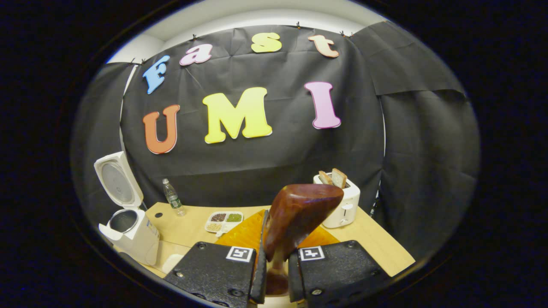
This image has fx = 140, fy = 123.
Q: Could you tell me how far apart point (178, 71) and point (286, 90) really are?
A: Roughly 0.727 m in a straight line.
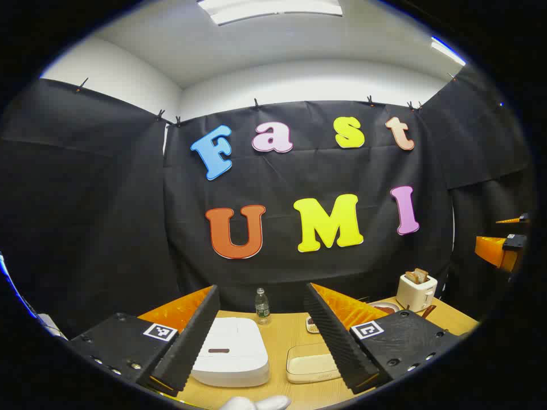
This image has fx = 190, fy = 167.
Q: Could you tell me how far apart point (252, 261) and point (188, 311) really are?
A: Roughly 0.760 m in a straight line.
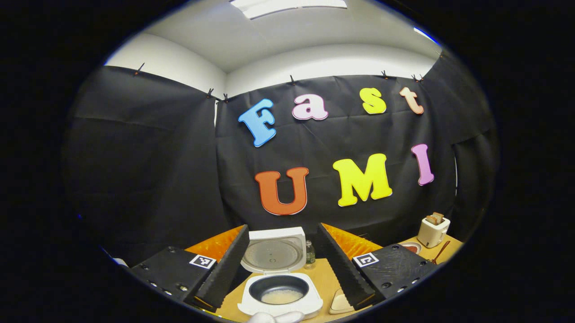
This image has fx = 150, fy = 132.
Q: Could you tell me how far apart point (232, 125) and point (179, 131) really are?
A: Roughly 0.380 m in a straight line.
